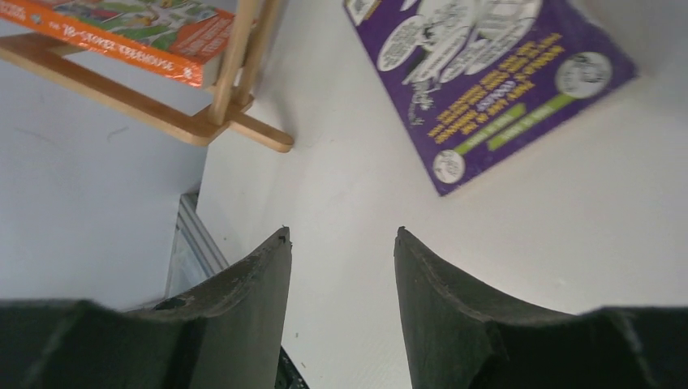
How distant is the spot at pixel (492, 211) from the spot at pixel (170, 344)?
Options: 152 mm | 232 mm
232 mm
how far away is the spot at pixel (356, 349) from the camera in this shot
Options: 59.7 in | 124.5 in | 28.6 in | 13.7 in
13.7 in
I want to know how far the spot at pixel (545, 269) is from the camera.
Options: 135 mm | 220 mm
220 mm
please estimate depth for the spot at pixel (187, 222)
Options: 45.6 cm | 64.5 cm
64.5 cm
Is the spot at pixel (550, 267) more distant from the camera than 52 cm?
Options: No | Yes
No
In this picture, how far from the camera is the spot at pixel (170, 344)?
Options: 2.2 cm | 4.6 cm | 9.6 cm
4.6 cm
